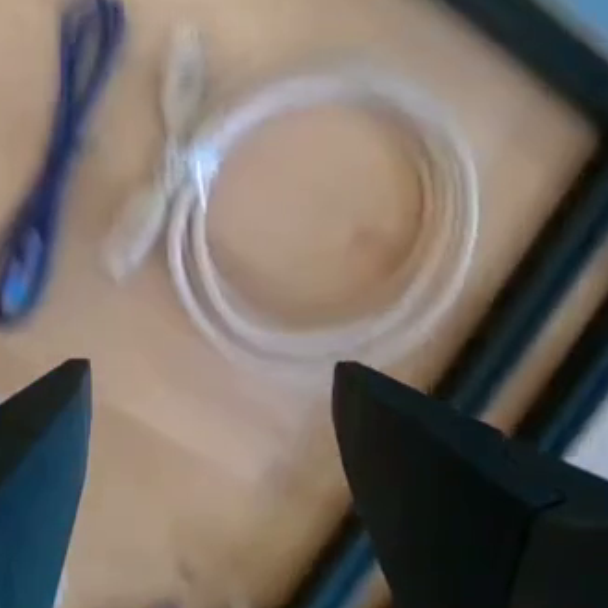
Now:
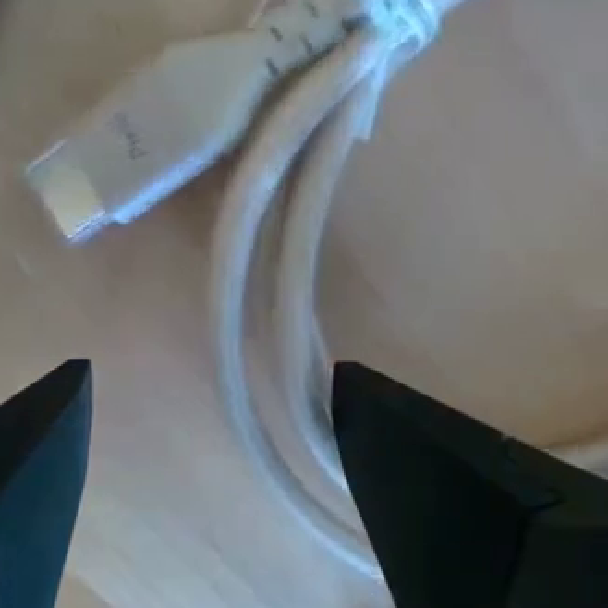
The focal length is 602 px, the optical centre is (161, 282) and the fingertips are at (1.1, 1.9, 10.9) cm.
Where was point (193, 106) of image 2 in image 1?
[146, 210]
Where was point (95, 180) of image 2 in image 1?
[119, 253]
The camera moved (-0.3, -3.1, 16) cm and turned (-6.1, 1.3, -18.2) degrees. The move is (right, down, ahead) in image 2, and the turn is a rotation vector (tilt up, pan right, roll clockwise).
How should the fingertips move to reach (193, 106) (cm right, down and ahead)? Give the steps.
Same point in image 1: (146, 210)
Lens distortion: small
With the camera's turn undone = (146, 210) rotated by (6.1, -1.3, 18.2) degrees = (166, 142)
Disparity in y = 142 − 106 = 36 px
Pixels from centre = 142 − 282 = -140 px
Depth = (focal length × move down − pixels from centre × move ahead) / disparity = (602 × (-3.1) − (-140) × 16) / 36 = (-1866.2 − (-2240)) / 36 = 373.8 / 36 = 10.4 cm
Right of the camera = (x − centre x) × depth / focal length = (193 − 161) × 10.4 / 602 = 0.6 cm
Down from the camera = (y − centre y) × depth / focal length = (106 − 282) × 10.4 / 602 = -3.0 cm
From the fingertips = (right, down, depth) − fingertips = (0.6, -3.0, 10.4) − (1.1, 1.9, 10.9) = (-0.5, -4.9, -0.5) cm
Between the fingers? no
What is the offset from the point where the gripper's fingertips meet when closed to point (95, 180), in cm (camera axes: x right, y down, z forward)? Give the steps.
Same point in image 1: (119, 253)
Lens distortion: small, but the point shifts too little to triangulate reliably
Depth ≈ 10.3 cm
Right of the camera = (x − centre x) × depth / focal length = (95 − 161) × 10.3 / 602 = -1.1 cm
Down from the camera = (y − centre y) × depth / focal length = (180 − 282) × 10.3 / 602 = -1.7 cm
From the fingertips = (right, down, depth) − fingertips = (-1.1, -1.7, 10.3) − (1.1, 1.9, 10.9) = (-2.2, -3.6, -0.6) cm
Between the fingers? no
